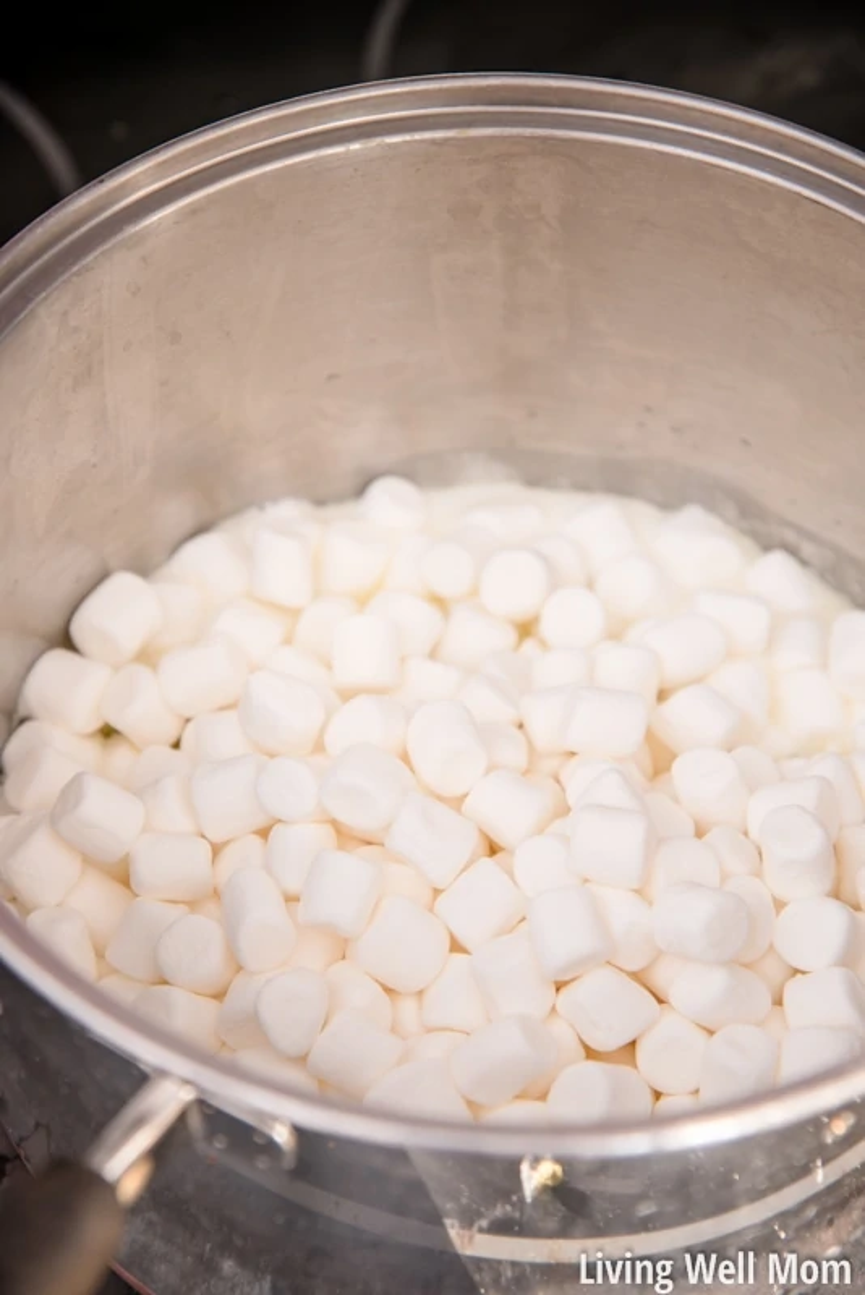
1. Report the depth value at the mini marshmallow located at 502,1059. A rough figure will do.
13 in
